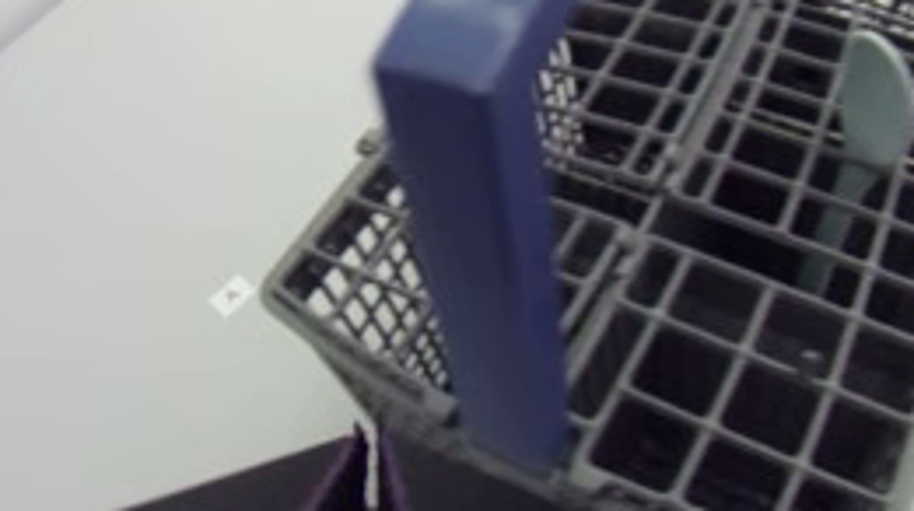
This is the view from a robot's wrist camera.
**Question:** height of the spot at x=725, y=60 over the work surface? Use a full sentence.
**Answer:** Measured up from the work surface, the spot at x=725, y=60 is at 12.1 centimetres.

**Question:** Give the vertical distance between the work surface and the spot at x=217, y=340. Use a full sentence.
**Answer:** Relative to the work surface, the height of the spot at x=217, y=340 is 0.0 centimetres.

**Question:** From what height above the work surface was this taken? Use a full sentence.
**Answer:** The camera is 26.1 centimetres above the work surface.

